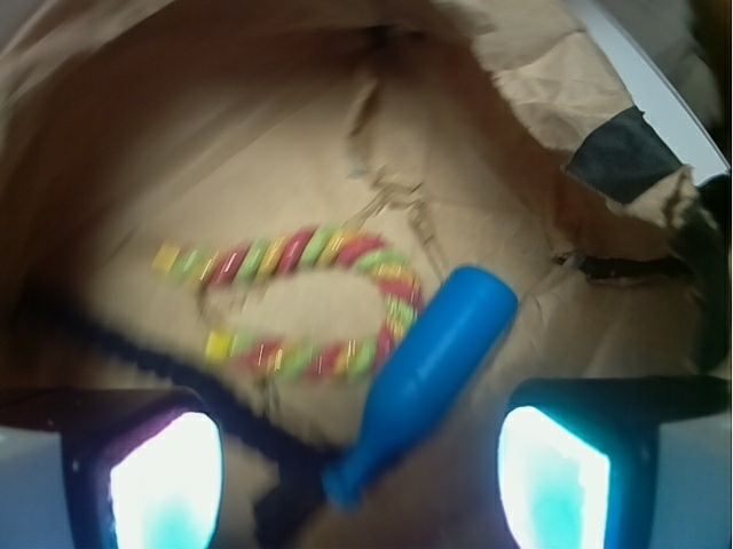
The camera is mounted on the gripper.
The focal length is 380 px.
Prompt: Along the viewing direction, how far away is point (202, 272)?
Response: About 19.0 centimetres from the camera.

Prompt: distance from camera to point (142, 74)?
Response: The camera is 16.7 centimetres from point (142, 74).

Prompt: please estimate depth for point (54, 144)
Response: That's 16.2 centimetres.

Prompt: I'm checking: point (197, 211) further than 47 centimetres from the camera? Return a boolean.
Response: false

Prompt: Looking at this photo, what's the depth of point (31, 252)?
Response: Its depth is about 17.7 centimetres.

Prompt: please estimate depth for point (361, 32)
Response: It's roughly 18.4 centimetres from the lens.

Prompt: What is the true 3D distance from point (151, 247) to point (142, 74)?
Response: approx 8.3 centimetres

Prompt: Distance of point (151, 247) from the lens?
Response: It's roughly 19.3 centimetres from the lens.

